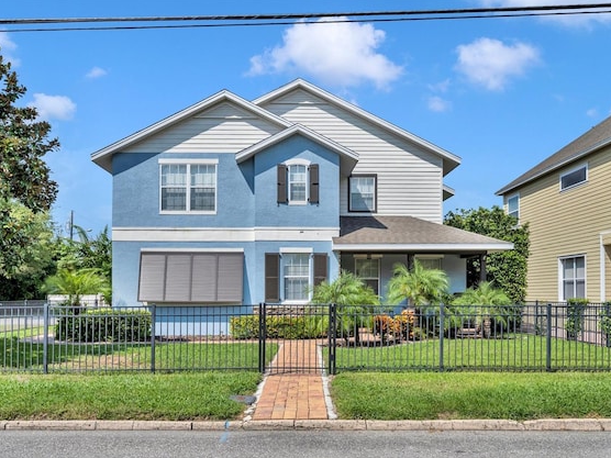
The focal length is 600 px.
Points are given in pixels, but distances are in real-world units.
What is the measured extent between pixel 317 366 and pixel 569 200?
14.6m

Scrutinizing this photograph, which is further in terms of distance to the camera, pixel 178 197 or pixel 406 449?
pixel 178 197

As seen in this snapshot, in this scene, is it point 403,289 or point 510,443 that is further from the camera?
point 403,289

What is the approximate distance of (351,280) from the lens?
16.2 meters

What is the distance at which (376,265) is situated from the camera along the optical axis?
1988cm

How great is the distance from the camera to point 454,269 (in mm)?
19761

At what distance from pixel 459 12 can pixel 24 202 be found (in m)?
11.1

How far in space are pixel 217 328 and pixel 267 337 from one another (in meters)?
1.92

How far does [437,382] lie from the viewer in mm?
10071

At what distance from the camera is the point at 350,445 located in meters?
7.33

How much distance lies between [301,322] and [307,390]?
24.0 ft

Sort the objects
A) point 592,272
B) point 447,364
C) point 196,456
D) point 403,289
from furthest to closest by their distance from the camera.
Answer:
point 592,272 > point 403,289 > point 447,364 > point 196,456

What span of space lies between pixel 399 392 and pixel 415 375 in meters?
1.63

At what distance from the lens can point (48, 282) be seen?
18.1 metres

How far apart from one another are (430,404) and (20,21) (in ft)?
28.9

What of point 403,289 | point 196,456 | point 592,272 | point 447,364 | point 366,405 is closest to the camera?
point 196,456

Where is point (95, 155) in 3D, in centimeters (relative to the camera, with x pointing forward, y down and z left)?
(1845, -229, 656)

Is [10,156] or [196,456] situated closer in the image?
[196,456]

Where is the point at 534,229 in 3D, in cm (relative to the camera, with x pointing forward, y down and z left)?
(2515, 0, -962)

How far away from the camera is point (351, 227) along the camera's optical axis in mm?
19775

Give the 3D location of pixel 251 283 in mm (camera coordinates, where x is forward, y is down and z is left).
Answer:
(18460, 1706, 1690)

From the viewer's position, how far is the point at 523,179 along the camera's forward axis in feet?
85.5

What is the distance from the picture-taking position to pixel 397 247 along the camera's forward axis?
59.1 ft
